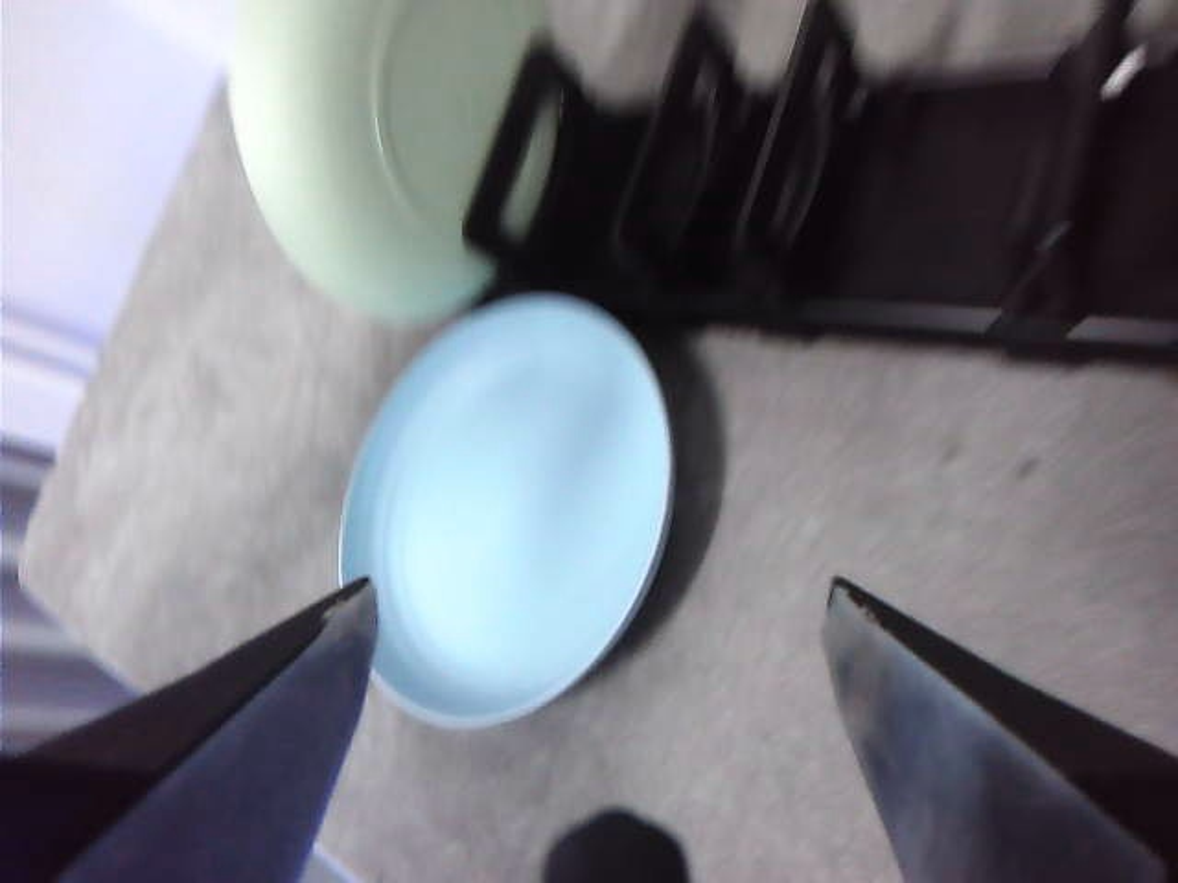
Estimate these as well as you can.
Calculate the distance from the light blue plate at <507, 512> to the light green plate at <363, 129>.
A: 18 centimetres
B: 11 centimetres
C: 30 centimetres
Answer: A
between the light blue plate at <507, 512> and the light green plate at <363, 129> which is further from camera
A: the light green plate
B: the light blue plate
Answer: B
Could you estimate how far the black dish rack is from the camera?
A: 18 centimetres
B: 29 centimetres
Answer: B
